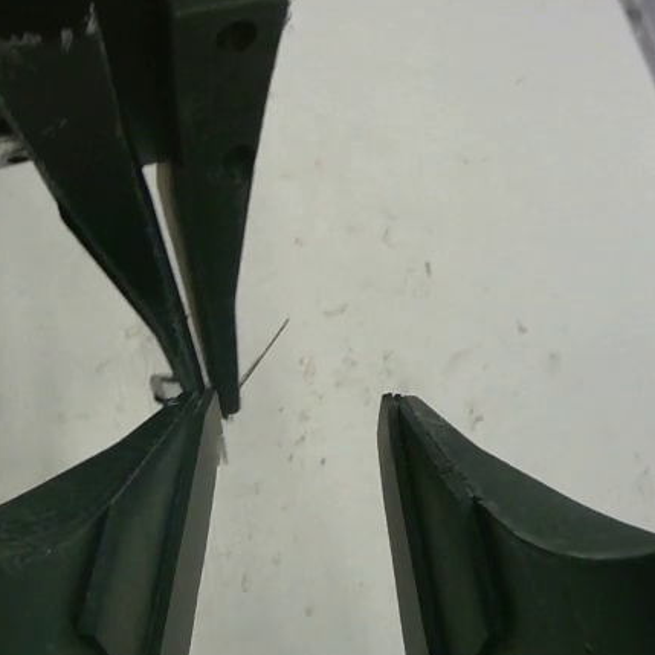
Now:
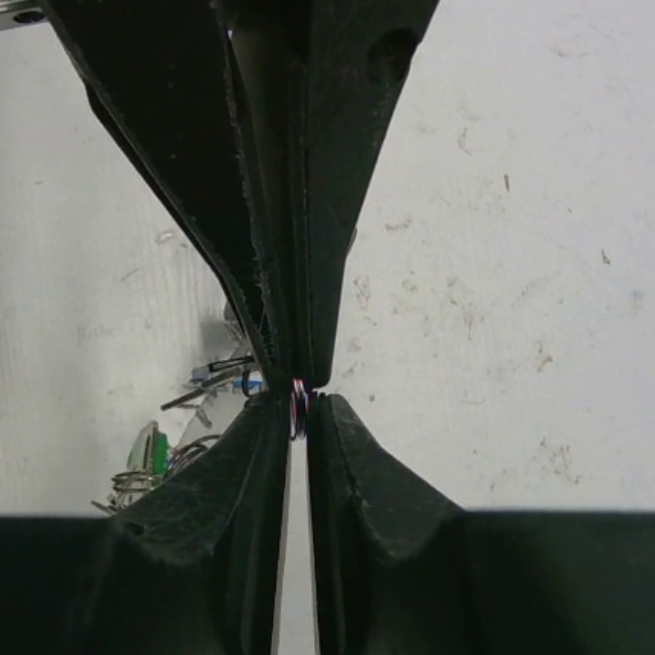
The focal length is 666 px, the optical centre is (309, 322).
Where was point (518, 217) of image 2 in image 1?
[440, 298]
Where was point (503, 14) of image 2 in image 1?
[412, 132]
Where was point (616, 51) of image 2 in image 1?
[512, 156]
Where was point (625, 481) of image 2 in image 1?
hidden
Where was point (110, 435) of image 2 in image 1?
hidden
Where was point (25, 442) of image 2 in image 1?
hidden
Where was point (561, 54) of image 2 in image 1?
[465, 161]
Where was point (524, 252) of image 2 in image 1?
[448, 327]
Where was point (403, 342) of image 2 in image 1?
[347, 411]
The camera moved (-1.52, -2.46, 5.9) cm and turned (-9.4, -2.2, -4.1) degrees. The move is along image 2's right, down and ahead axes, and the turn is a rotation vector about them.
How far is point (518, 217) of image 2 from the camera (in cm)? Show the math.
Same point in image 1: (440, 298)
Lens distortion: small
With the camera's turn undone = (440, 298) rotated by (9.4, 2.2, 4.1) degrees = (475, 197)
Disparity in x = 475 - 518 = -43 px
Pixels from centre = 475 - 309 = 166 px
Depth = (focal length * move right - pixels from centre * move ahead) / disparity = (666 * (-1.52) - 166 * 5.9) / (-43) = (-1012.32 - 979.4) / (-43) = -1991.72 / (-43) = 46.3 cm
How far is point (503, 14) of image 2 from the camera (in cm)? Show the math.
Same point in image 1: (412, 132)
Lens distortion: small
With the camera's turn undone = (412, 132) rotated by (9.4, 2.2, 4.1) degrees = (464, 15)
Disparity in x = 464 - 503 = -39 px
Pixels from centre = 464 - 309 = 155 px
Depth = (focal length * move right - pixels from centre * move ahead) / disparity = (666 * (-1.52) - 155 * 5.9) / (-39) = (-1012.32 - 914.5) / (-39) = -1926.82 / (-39) = 49.4 cm
